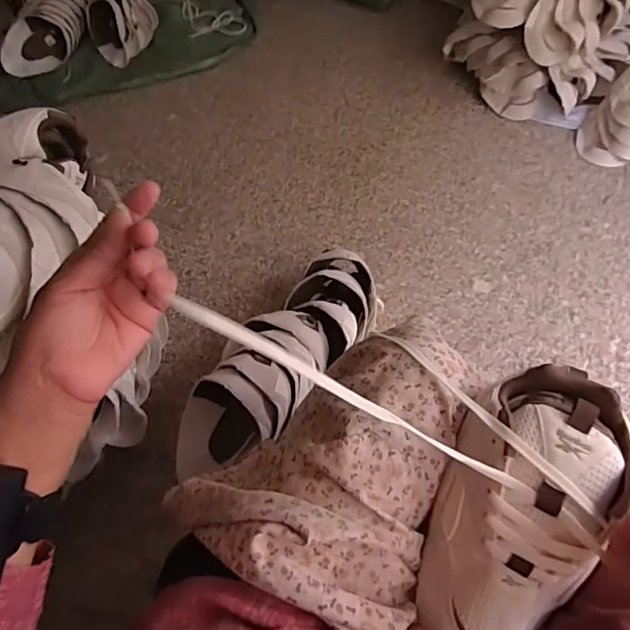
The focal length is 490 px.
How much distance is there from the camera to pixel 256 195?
1139mm

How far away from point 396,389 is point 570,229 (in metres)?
0.83

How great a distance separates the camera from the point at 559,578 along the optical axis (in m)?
0.35

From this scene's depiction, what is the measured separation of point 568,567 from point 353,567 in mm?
145

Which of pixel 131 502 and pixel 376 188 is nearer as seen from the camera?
pixel 131 502

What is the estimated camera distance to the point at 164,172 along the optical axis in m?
1.18

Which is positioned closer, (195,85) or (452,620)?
(452,620)

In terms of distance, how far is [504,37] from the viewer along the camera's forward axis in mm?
1166

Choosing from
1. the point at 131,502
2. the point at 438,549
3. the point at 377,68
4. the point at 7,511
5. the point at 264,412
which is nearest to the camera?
the point at 7,511

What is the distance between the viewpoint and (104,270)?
29.6 centimetres

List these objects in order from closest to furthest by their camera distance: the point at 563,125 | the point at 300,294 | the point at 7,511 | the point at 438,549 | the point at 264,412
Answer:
the point at 7,511 → the point at 438,549 → the point at 264,412 → the point at 300,294 → the point at 563,125

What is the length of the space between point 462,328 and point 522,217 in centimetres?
31.9

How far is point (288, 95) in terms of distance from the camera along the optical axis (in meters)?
1.33

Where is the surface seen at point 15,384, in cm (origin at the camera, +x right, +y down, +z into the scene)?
(-17.6, 4.0, 28.3)

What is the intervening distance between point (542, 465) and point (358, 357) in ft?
0.59

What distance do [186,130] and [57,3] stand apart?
2.180 ft

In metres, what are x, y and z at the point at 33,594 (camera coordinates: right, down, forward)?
(-0.175, 0.172, 0.307)

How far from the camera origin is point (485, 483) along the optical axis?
14.70 inches

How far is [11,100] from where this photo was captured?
4.396ft

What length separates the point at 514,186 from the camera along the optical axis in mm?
1124

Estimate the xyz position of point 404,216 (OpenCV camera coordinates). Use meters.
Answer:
(0.198, -0.221, 1.098)

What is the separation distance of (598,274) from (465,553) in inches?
31.71

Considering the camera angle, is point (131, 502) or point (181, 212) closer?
point (131, 502)
